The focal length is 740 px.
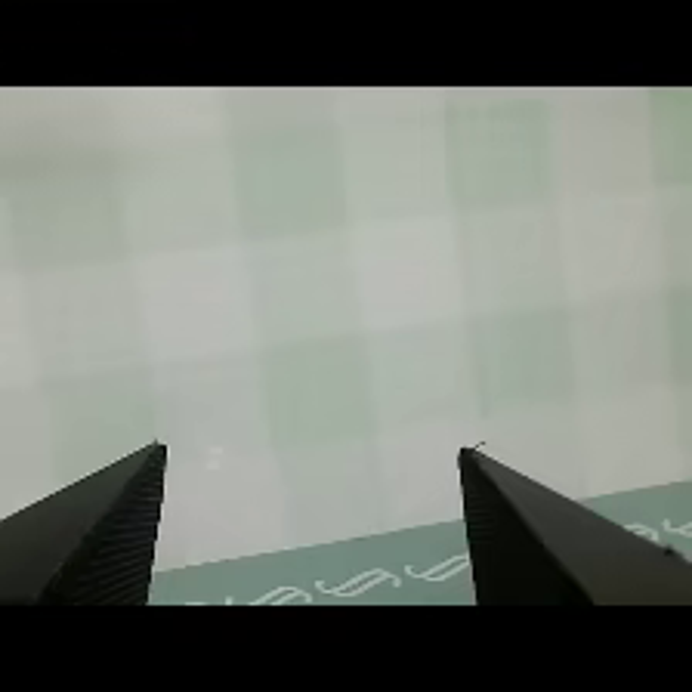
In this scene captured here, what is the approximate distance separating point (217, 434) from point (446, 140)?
0.137 metres

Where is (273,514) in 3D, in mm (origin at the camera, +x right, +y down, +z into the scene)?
(-18, 59, 281)

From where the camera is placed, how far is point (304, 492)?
0.281 metres

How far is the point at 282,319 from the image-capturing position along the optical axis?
273 mm

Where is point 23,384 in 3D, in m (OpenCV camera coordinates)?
(-0.107, 0.010, 0.265)

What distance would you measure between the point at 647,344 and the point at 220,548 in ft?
0.595

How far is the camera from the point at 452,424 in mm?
283

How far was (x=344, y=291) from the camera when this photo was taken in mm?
274

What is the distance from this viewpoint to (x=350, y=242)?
0.272m

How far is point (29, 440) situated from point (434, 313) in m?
0.155

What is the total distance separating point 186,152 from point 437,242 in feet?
0.315

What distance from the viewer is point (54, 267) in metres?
0.263

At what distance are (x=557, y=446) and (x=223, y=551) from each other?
0.441 feet

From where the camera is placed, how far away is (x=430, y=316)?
0.911ft

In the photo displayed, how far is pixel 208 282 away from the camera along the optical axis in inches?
10.58

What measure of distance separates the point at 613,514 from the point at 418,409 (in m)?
0.090

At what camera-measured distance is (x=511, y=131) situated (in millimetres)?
273

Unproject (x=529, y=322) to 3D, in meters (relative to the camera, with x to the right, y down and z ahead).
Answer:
(0.079, -0.013, 0.281)
